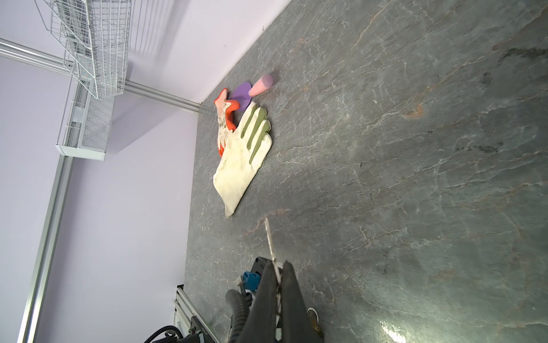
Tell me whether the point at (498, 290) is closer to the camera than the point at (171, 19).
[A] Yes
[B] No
A
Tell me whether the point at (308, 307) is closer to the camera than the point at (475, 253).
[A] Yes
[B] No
B
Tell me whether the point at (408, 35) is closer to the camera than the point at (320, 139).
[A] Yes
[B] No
A
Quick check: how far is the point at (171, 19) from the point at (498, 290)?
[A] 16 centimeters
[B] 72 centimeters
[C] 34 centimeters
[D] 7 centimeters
B
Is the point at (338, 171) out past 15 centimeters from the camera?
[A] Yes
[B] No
A
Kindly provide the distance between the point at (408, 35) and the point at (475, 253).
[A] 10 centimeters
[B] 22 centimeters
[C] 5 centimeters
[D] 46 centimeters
B
